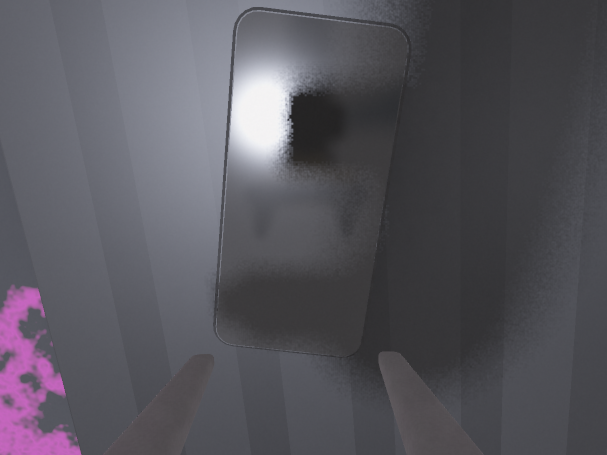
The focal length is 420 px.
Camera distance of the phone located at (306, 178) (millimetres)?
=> The phone located at (306, 178) sits about 175 mm away.
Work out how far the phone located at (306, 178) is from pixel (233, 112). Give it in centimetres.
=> approx 4.0 cm
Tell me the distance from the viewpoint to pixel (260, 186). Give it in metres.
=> 0.176 m from the camera.
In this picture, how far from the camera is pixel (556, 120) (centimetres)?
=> 17.6 cm or so.
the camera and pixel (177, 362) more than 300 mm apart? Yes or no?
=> no
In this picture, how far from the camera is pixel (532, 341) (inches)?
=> Close to 7.9 in.
